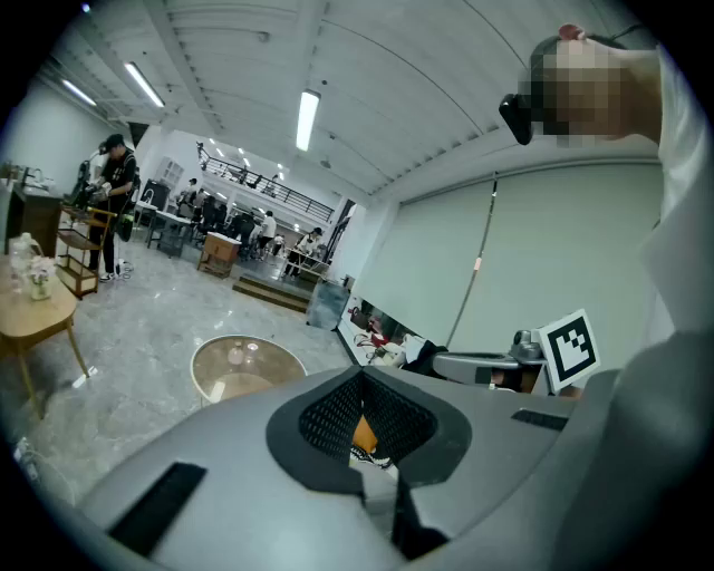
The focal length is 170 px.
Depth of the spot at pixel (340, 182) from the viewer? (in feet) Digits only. 11.0
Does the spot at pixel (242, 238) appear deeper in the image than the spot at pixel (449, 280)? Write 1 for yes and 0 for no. 1
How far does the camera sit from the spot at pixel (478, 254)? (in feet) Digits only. 4.3
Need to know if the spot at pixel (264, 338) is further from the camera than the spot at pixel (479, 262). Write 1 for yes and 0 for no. 1
